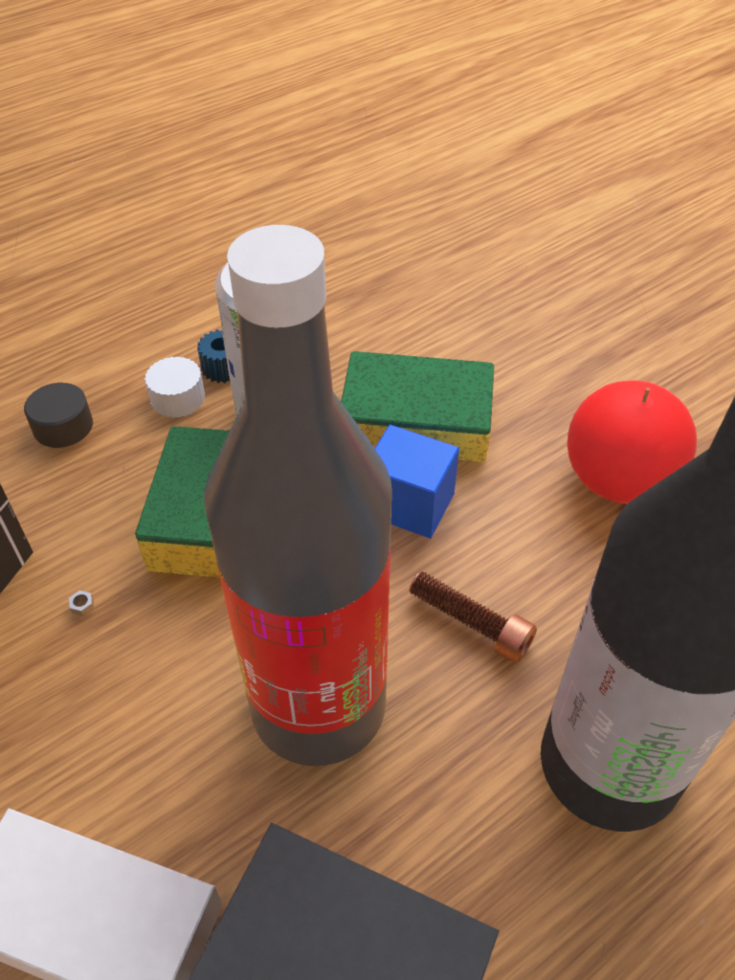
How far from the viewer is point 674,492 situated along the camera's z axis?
32.8cm

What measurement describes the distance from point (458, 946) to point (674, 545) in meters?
0.176

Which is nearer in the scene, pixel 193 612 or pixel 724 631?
pixel 724 631

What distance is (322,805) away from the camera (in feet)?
1.584

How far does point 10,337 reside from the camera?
715 mm

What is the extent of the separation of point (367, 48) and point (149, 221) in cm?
37.3

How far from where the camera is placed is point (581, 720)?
42.1 cm

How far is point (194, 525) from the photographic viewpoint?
0.551 metres

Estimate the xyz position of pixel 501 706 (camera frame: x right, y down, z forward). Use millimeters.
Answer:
(75, 121, 518)

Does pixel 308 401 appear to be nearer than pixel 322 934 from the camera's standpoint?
Yes

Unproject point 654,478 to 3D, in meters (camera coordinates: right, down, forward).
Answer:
(0.174, -0.007, 0.564)

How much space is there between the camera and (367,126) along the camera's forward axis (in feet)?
2.989

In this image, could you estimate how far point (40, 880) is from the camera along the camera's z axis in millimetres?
429

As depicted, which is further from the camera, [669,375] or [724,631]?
[669,375]

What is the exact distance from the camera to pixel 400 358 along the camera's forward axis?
0.649 m

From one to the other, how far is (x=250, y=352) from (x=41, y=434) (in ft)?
1.229

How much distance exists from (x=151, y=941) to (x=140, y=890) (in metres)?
0.023
